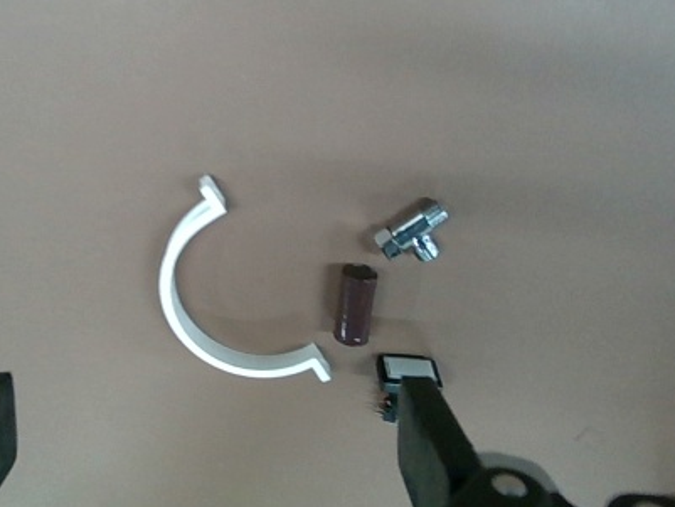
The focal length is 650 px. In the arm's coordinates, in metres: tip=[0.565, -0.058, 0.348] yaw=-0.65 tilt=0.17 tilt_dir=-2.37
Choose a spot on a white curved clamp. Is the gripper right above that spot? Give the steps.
White curved clamp: at (307, 359)
Spot straight below the gripper: (244, 130)
Error right in the picture: about 0.047 m
Error up in the picture: about -0.193 m
Picture right, in the arm's axes = (cos(yaw), sin(yaw)) = (cos(-0.65), sin(-0.65)) = (0.796, -0.605)
Picture up, in the arm's axes = (-sin(yaw), cos(yaw)) = (0.605, 0.796)
Move = error right * picture right + error up * picture up = 0.047 * (0.796, -0.605) + (-0.193) * (0.605, 0.796) = (-0.079, -0.182) m
Goal = tip + move = (0.565, -0.058) + (-0.079, -0.182) = (0.486, -0.240) m
Distance to move = sqrt((-0.079)^2 + (-0.182)^2) = 0.198 m
Lined up (within 0.02 m)? 0.198 >= 0.02, so no
